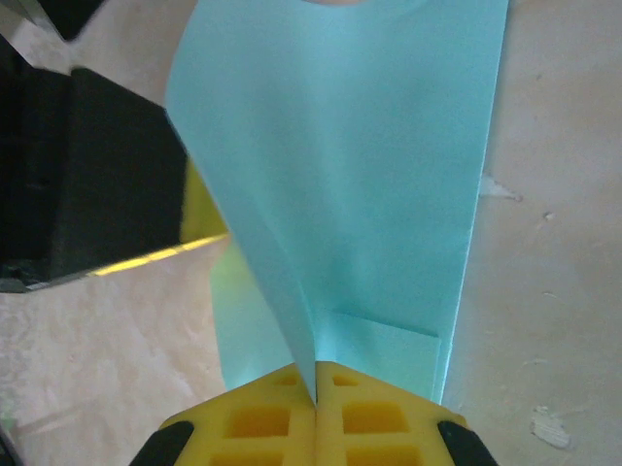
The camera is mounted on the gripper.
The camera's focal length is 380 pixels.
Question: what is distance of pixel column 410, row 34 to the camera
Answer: 109 mm

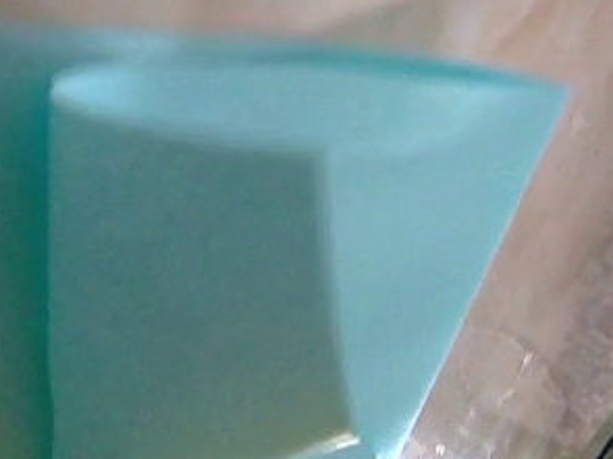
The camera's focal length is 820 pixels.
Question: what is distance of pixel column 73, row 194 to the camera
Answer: 65 mm

